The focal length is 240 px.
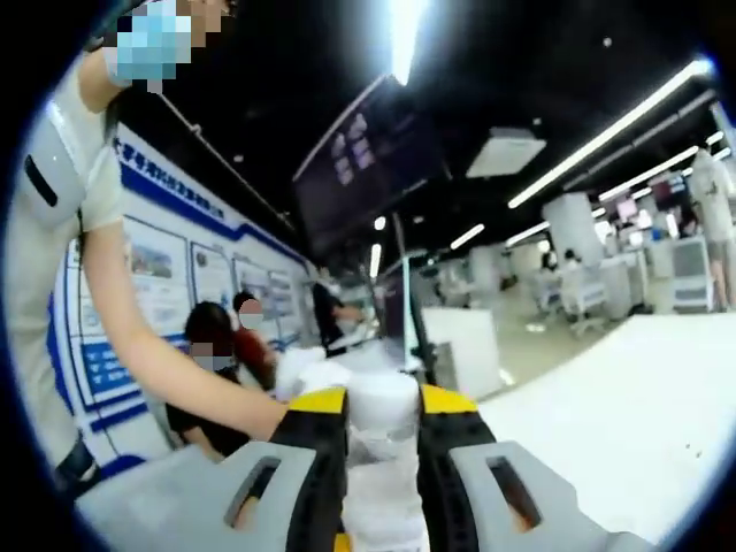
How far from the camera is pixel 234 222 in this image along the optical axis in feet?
8.541

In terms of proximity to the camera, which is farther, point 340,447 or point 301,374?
point 301,374

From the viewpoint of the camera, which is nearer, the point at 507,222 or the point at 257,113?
the point at 257,113

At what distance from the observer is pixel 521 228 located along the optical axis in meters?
4.492

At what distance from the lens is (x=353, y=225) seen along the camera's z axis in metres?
0.670

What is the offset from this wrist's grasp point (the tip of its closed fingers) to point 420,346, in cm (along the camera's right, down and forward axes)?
(10.5, 13.4, 54.6)

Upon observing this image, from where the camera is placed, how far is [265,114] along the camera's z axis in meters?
1.616

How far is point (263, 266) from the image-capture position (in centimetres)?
332.8

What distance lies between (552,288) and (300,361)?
370.3 cm

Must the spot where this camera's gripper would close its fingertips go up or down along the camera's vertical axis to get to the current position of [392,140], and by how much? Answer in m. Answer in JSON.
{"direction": "up", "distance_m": 0.380}

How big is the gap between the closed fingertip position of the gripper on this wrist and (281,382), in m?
0.106

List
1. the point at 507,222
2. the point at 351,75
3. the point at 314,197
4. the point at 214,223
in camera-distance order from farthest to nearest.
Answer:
the point at 507,222 > the point at 214,223 > the point at 351,75 > the point at 314,197

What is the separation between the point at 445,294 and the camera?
15.880 ft

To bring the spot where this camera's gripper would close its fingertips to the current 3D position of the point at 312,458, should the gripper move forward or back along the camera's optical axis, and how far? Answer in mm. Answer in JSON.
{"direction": "back", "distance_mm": 71}

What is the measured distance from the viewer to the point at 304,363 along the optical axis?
183 millimetres

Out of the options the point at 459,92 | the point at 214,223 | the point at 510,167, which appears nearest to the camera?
the point at 459,92

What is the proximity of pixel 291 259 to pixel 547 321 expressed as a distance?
190.58 inches

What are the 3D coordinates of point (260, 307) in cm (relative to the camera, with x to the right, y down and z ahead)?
(-91.9, 21.0, 172.0)

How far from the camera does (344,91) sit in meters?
1.586

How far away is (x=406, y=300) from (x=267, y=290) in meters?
3.216

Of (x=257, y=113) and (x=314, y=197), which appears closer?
(x=314, y=197)

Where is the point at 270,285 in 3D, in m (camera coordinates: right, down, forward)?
(-1.634, 0.079, 3.416)

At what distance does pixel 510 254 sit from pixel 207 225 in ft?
16.768

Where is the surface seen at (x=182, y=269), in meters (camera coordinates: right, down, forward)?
(-1.615, -0.089, 1.516)

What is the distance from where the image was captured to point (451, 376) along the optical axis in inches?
73.93

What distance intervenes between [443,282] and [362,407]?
4.959 m

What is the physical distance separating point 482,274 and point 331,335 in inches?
140.91
